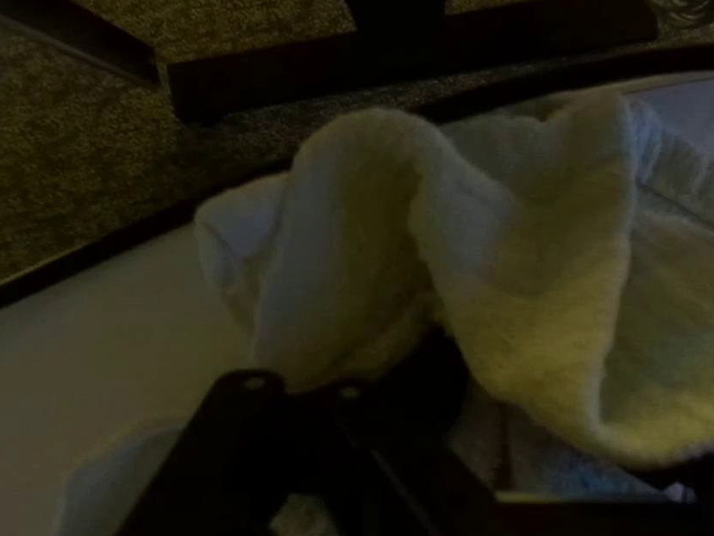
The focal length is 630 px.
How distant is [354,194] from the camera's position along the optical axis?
0.135 m

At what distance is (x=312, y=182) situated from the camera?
13.4cm

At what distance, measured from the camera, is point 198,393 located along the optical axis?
0.172m

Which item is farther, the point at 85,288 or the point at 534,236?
the point at 85,288

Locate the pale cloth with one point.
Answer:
[541,279]

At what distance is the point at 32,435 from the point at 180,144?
2.779ft

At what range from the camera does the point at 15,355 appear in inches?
6.90

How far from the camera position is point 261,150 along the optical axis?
95.5 cm

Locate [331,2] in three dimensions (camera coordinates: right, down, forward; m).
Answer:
(-0.036, -0.387, 0.923)

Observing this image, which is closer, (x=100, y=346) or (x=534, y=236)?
(x=534, y=236)

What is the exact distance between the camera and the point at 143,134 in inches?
38.61

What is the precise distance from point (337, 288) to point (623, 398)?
62 mm

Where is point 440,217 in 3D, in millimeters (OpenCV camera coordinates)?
(17, -10, 126)

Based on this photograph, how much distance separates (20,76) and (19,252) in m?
0.274

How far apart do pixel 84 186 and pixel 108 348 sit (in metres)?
0.918

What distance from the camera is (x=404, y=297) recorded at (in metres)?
0.139

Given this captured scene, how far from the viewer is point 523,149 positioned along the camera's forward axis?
0.134 m

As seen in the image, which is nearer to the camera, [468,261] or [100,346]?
[468,261]
